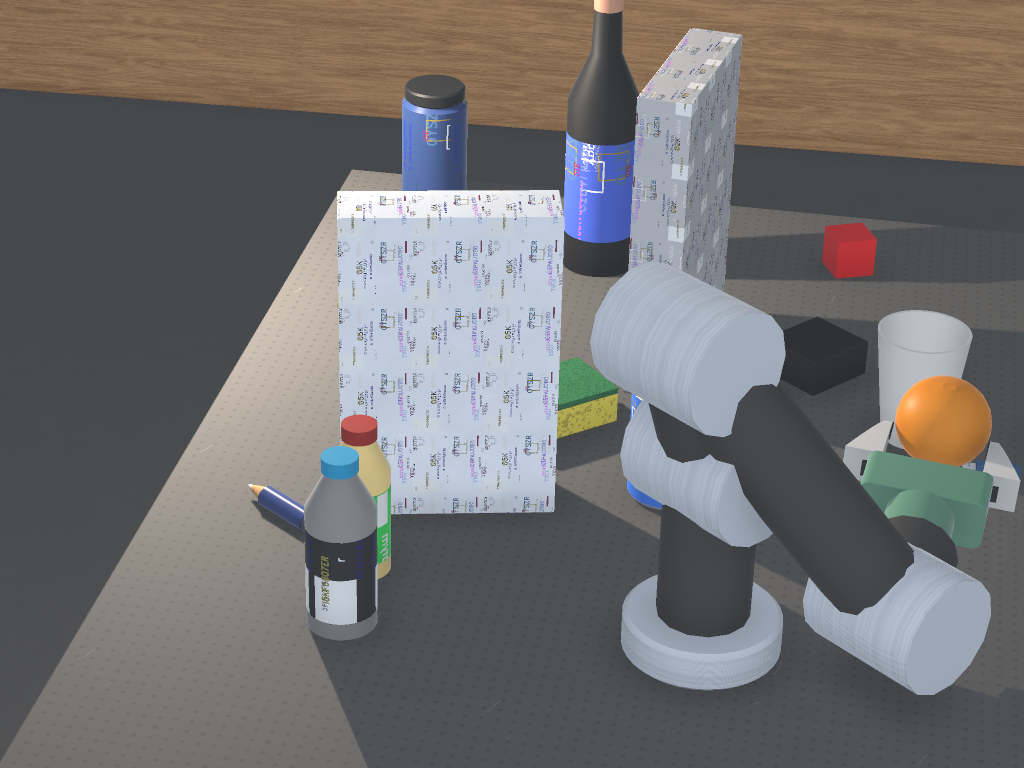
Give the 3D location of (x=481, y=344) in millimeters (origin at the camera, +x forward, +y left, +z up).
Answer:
(2035, 26, 33)

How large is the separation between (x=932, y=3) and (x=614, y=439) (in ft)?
8.63

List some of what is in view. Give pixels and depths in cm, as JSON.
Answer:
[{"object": "bottle", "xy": [600, 153], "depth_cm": 246.1}]

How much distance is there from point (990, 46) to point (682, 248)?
261.4cm

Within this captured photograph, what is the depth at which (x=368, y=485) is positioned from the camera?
197.4 centimetres

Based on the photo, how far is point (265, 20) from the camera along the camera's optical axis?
485.4 centimetres

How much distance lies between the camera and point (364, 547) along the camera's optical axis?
1.91m

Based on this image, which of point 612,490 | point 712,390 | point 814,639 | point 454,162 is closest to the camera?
point 712,390

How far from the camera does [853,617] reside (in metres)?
1.84

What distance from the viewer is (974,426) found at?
6.673 feet

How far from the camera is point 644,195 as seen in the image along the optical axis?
2.21 m

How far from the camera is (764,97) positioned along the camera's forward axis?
188.26 inches

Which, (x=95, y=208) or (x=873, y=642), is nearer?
(x=873, y=642)

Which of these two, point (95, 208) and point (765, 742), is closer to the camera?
point (765, 742)

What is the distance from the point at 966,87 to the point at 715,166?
2.54 m

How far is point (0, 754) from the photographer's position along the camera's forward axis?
120.96 inches

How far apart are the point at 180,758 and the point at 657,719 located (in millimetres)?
366

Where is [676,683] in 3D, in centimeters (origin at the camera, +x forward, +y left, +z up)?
(189.4, -13.0, -23.6)
